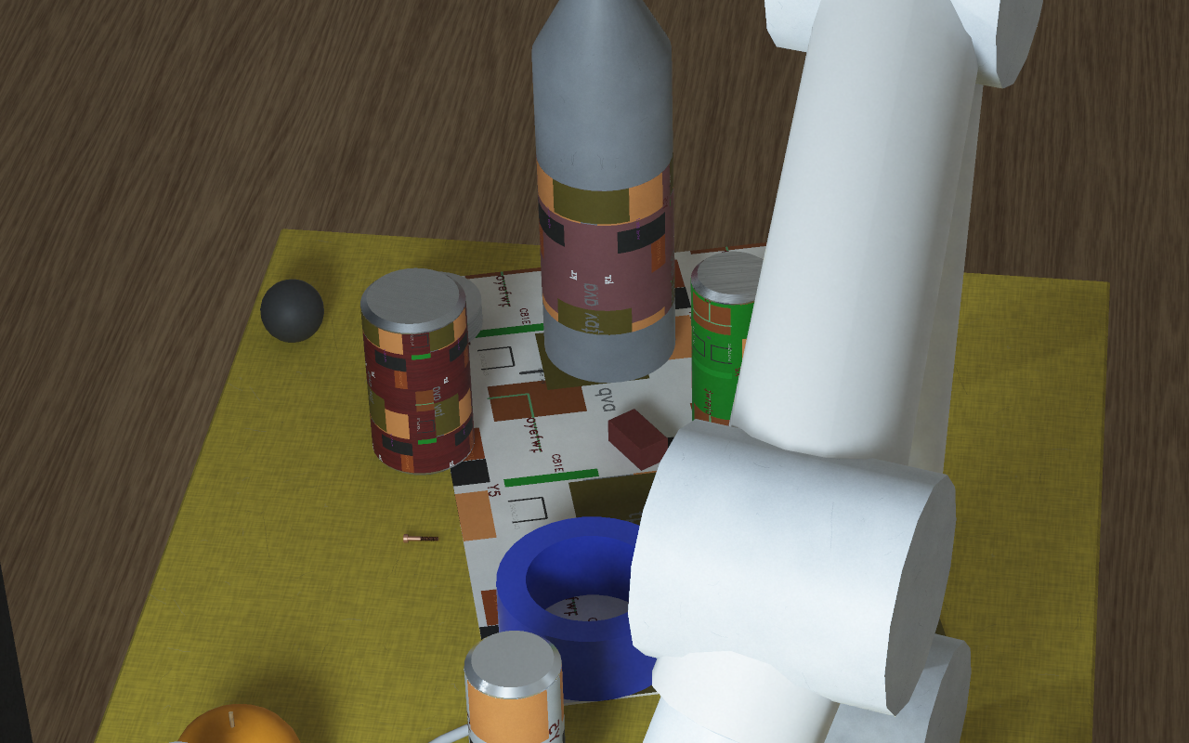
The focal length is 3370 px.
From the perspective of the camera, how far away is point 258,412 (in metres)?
2.211

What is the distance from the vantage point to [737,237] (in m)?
3.956

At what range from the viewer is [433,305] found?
209.3 cm

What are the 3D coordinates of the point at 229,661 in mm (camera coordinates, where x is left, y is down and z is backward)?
(219, 175, -2024)

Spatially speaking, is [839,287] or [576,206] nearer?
[839,287]

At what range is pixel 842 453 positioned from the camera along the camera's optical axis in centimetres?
144.1

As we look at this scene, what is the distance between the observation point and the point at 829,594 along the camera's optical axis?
139.8cm

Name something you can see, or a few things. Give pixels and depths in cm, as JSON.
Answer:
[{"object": "can", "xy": [418, 371], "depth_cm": 209.6}, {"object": "ball", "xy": [292, 310], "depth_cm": 224.0}]

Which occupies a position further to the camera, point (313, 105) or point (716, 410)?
point (313, 105)

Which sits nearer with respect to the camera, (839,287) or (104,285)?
(839,287)

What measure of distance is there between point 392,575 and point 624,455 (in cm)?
18.1

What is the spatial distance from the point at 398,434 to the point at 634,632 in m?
0.706

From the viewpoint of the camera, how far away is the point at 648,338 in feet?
7.254

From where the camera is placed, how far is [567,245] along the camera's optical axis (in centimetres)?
216.3

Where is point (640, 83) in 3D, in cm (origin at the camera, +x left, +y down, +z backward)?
(-2.8, -17.9, -208.5)

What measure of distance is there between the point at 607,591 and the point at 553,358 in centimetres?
23.3

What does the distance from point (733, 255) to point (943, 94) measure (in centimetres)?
56.4

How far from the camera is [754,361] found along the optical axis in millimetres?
1484
